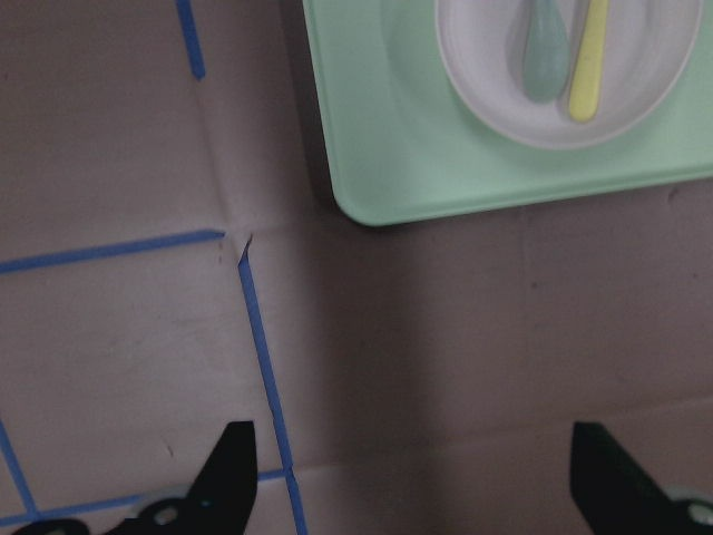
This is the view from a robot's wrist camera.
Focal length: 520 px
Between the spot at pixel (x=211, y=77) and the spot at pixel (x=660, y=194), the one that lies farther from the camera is the spot at pixel (x=660, y=194).
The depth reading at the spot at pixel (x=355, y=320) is 45.7 cm.
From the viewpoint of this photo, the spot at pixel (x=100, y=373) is 44.8 cm away.
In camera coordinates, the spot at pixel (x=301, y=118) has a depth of 40.7 cm.
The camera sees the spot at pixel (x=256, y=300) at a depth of 44.3 cm.
